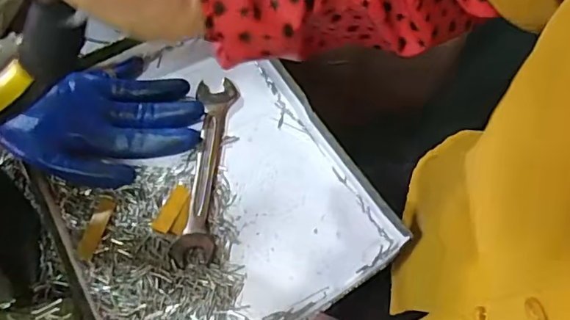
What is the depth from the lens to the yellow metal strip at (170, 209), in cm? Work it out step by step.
Edges: (188, 187), (160, 233)
Physical size parallel to the image plane ≈ 4.5 cm
Size in the image = √((188 - 160)² + (233 - 187)²) = 54 px
Focal length ≈ 520 px
Distance = focal length × physical size / size in the image = 520 × 4.5 / 54 = 43.3 cm
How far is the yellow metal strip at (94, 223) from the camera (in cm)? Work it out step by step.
Edges: (110, 195), (81, 260)
Physical size parallel to the image plane ≈ 5.8 cm
Size in the image = √((110 - 81)² + (260 - 195)²) = 71 px
Distance = focal length × physical size / size in the image = 520 × 5.8 / 71 = 42.5 cm
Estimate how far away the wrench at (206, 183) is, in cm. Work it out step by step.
Edges: (224, 78), (196, 250)
Physical size parallel to the image plane ≈ 15.2 cm
Size in the image = √((224 - 196)² + (250 - 78)²) = 174 px
Distance = focal length × physical size / size in the image = 520 × 15.2 / 174 = 45.4 cm
